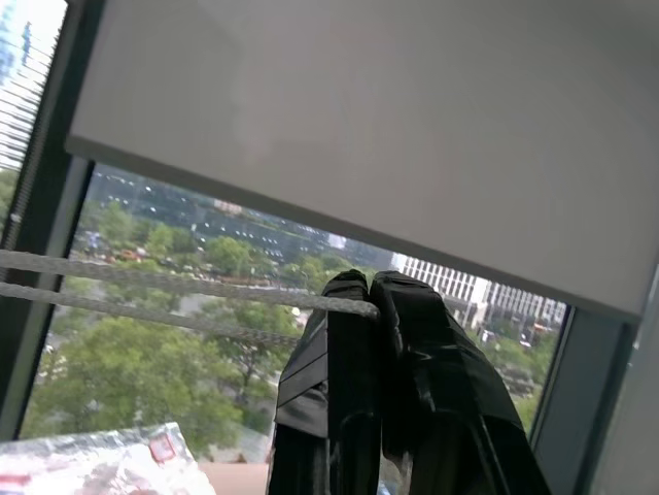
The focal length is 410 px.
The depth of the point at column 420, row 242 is 744 mm.
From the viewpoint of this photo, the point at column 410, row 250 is 747 mm away.
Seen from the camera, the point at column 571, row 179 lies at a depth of 836 mm.
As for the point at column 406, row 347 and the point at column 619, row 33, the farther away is the point at column 619, row 33.
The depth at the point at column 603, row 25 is 813 mm.
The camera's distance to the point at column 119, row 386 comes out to 710 mm.
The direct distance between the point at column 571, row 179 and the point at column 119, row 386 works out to 952 mm.
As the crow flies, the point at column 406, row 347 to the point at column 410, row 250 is 700 mm.
